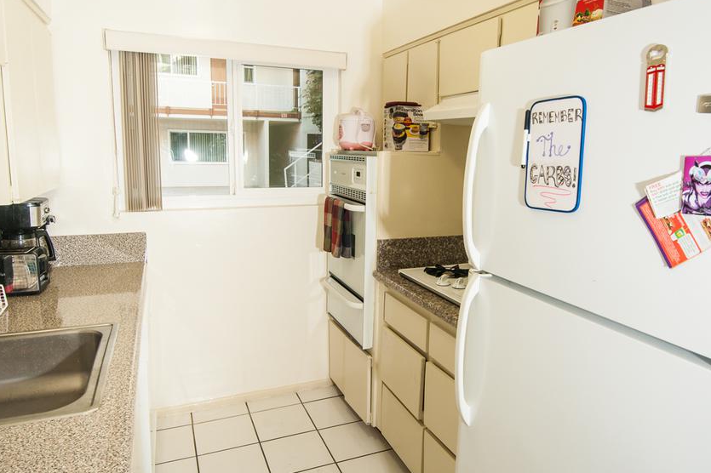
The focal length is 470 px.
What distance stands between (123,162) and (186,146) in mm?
338

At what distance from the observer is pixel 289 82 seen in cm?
293

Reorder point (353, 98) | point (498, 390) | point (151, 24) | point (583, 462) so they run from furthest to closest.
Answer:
point (353, 98)
point (151, 24)
point (498, 390)
point (583, 462)

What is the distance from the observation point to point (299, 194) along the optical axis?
2996 millimetres

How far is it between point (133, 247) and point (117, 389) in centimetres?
152

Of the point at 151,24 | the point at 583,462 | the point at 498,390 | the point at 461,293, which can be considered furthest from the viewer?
the point at 151,24

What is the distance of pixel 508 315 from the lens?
111cm

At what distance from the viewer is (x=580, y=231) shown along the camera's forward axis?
906 mm

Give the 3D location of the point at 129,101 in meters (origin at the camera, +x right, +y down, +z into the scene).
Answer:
(-1.20, -0.72, 2.55)

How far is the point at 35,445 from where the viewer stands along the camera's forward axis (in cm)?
105

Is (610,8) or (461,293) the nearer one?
(610,8)

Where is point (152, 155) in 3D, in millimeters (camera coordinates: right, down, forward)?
(-1100, -448, 2622)

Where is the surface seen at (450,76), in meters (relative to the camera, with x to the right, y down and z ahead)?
(0.47, -0.78, 2.26)

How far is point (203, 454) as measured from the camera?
250 centimetres

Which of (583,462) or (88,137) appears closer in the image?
(583,462)

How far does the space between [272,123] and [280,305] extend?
114cm

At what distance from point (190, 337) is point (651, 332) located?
101 inches

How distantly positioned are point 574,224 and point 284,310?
2318 millimetres

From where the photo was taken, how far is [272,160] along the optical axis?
2.96m

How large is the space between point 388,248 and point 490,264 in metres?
1.29

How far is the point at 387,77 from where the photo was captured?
2907 millimetres

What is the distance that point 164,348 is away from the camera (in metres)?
2.82

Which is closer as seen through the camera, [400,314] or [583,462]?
[583,462]
